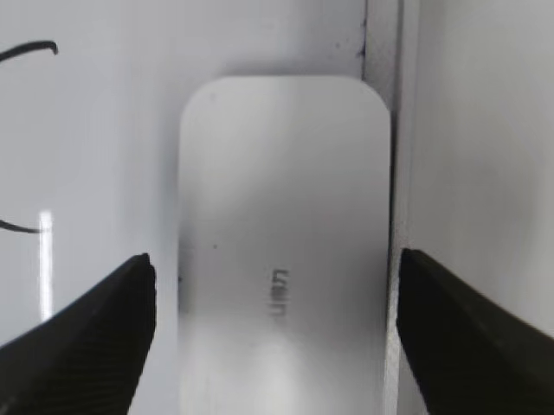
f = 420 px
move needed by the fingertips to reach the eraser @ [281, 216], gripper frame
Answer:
0.1 inches to the right, then 0.6 inches up, then 0.3 inches forward.
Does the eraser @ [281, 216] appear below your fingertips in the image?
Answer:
No.
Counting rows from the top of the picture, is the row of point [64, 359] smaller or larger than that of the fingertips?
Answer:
Larger.
